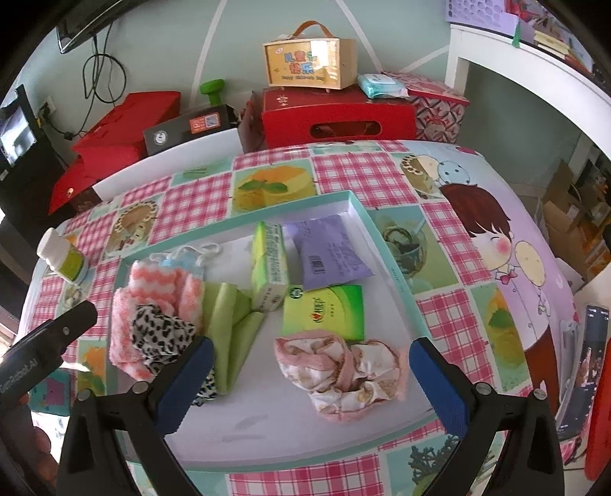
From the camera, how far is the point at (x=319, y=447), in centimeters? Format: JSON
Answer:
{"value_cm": 14.0}
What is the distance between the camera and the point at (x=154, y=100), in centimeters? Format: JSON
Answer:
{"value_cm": 39.9}
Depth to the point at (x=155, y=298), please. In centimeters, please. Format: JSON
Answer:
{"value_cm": 16.4}
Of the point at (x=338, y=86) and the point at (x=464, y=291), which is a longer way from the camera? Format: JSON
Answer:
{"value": "point at (x=338, y=86)"}
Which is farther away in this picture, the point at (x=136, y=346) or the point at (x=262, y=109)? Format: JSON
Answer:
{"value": "point at (x=262, y=109)"}
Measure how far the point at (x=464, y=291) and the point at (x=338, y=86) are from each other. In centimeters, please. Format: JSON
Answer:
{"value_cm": 47.3}
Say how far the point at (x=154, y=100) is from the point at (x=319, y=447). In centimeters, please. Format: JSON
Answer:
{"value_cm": 77.0}
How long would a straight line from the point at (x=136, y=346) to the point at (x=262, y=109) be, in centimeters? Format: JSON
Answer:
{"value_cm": 46.3}
